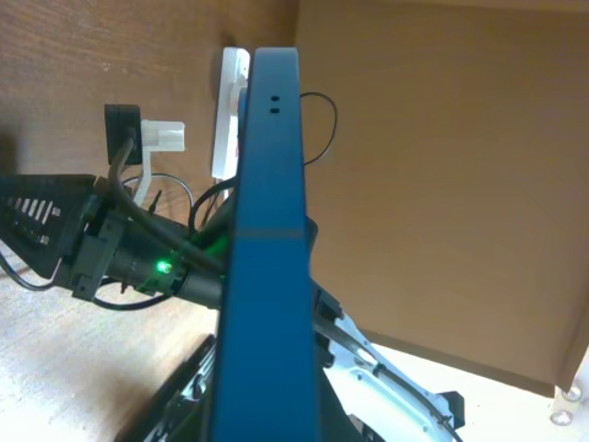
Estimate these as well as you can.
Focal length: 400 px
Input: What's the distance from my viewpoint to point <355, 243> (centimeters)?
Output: 102.9 cm
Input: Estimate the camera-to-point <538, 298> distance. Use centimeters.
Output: 94.5 cm
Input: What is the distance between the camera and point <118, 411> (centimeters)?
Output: 52.1 cm
